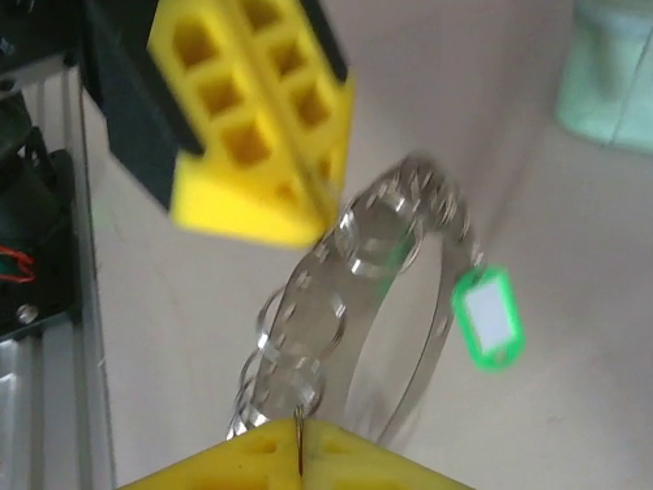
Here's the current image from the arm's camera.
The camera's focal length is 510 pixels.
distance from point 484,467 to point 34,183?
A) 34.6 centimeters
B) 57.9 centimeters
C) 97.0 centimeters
A
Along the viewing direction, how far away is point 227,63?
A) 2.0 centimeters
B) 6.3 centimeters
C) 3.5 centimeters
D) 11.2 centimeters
D
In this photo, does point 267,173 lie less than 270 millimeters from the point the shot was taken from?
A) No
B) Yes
B
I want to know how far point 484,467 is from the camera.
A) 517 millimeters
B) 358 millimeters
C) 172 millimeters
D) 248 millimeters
D
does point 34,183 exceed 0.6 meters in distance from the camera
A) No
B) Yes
A
